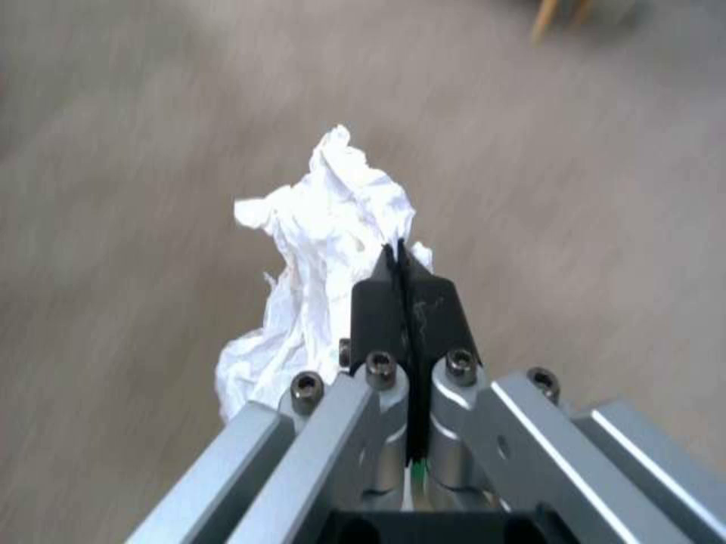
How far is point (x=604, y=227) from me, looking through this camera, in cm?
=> From the lens, point (x=604, y=227) is about 67.3 cm away.
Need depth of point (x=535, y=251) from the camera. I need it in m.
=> The range from the camera to point (x=535, y=251) is 0.619 m.
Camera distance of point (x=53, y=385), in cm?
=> The z-distance from the camera to point (x=53, y=385) is 41.8 cm.
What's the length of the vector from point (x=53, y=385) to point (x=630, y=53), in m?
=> Straight-line distance, point (x=53, y=385) to point (x=630, y=53): 1.571 m.
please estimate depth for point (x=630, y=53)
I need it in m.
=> From the viewpoint of this photo, point (x=630, y=53) is 1.182 m away.
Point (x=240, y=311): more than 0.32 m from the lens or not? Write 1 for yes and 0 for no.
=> 1
